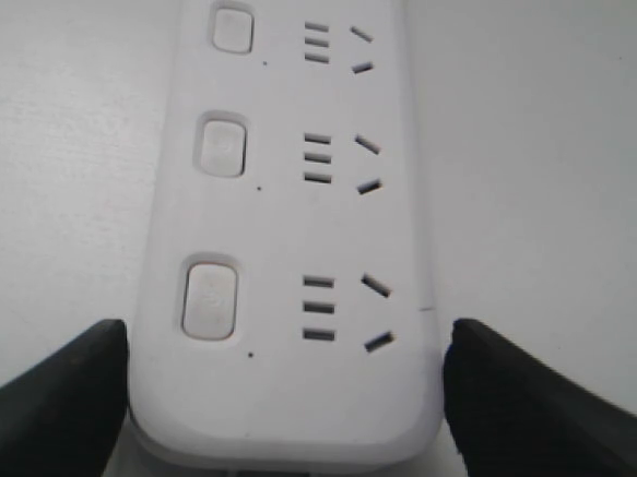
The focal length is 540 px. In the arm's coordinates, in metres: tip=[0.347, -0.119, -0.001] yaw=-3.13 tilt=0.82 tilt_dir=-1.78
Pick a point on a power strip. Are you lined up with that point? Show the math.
Power strip: at (288, 404)
Going straight down, the gripper lands at: (292, 381)
Gap right in the image ≈ -0.003 m
Gap up in the image ≈ -0.006 m
Image right, in the arm's axes = (cos(yaw), sin(yaw)) = (cos(-3.13), sin(-3.13)) = (-1.000, -0.012)
Image up, in the arm's axes = (-sin(yaw), cos(yaw)) = (0.012, -1.000)
Move = gap right * image right + gap up * image up = -0.003 * (-1.000, -0.012) + (-0.006) * (0.012, -1.000) = (0.003, 0.006) m
Goal = tip + move = (0.347, -0.119) + (0.003, 0.006) = (0.350, -0.113) m
Length of the move = sqrt(0.003^2 + 0.006^2) = 0.007 m
Lined up (within 0.02 m)? 0.007 < 0.02, so yes
